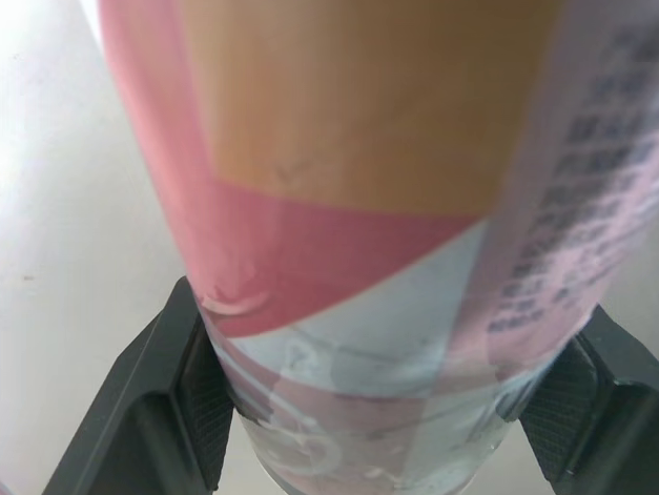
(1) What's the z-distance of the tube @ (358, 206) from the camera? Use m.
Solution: Estimated at 0.046 m.
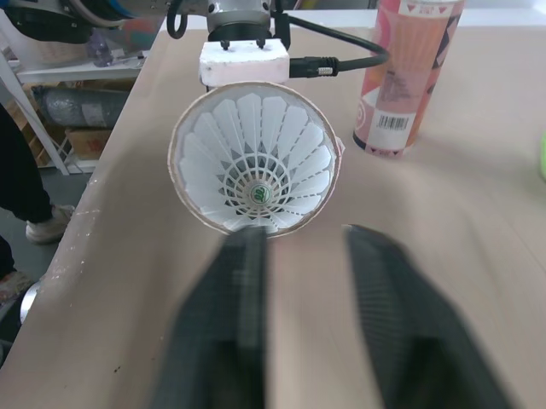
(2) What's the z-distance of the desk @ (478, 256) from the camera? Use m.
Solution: Estimated at 0.258 m.
